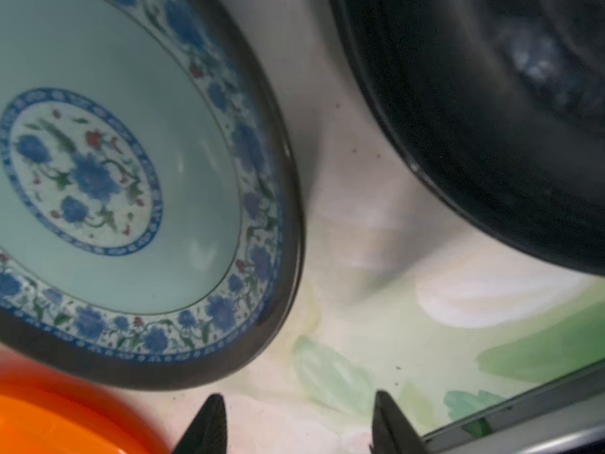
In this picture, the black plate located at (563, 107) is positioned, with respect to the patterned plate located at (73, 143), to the right.
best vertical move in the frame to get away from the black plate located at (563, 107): down
